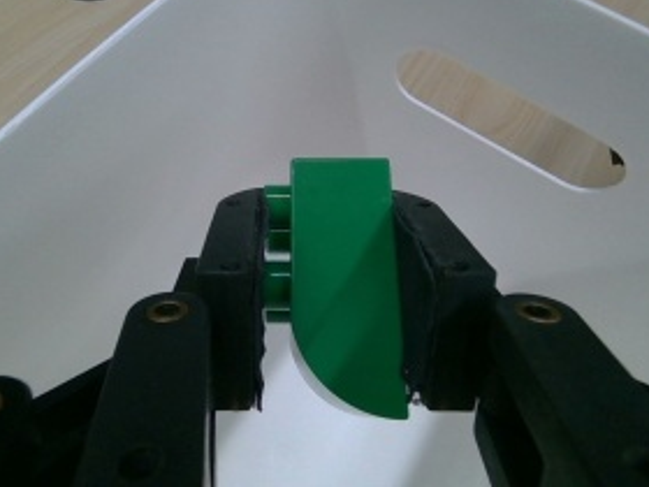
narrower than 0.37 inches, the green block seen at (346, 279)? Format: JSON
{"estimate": false}
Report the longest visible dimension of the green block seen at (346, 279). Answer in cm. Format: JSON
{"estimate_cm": 4.9}
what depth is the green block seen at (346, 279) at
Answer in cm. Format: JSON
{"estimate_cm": 9.5}
